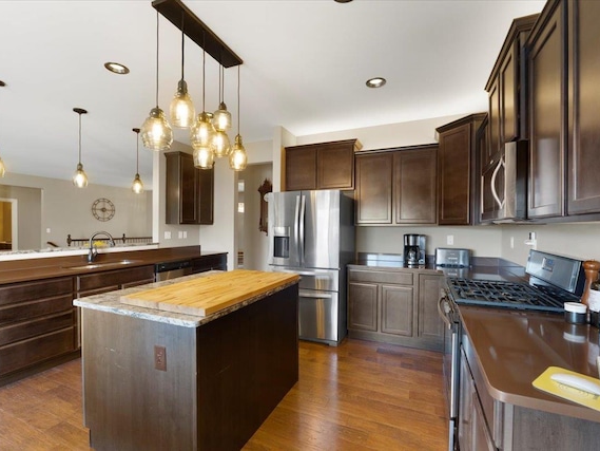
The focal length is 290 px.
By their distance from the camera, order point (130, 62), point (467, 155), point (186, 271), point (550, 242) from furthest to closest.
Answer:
point (186, 271), point (467, 155), point (130, 62), point (550, 242)

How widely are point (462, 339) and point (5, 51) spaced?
152 inches

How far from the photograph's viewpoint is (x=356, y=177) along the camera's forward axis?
3636mm

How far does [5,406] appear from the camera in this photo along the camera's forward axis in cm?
213

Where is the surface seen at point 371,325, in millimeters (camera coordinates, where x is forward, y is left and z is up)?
(3359, -839, -1172)

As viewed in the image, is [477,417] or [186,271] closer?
[477,417]

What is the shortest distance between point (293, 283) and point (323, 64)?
188cm

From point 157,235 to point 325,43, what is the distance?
352 cm

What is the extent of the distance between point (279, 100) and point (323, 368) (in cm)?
281

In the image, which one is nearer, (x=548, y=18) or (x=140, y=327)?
(x=548, y=18)

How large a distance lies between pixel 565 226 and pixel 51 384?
412 centimetres

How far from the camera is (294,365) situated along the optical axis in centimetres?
248

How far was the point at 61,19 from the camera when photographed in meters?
1.90

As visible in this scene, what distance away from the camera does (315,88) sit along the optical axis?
2.88 metres

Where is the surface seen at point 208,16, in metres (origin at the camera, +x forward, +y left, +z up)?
(1.88, 0.60, 1.37)

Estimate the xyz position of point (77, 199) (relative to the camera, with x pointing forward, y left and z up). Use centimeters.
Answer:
(810, 629, 74)

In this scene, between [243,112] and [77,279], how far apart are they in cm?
251

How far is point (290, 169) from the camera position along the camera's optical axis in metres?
3.93

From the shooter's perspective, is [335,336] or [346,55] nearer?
[346,55]

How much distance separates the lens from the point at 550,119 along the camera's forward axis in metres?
1.16

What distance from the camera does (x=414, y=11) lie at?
72.3 inches

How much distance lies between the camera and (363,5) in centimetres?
179

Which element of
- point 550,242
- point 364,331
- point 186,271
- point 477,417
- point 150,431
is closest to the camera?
point 477,417
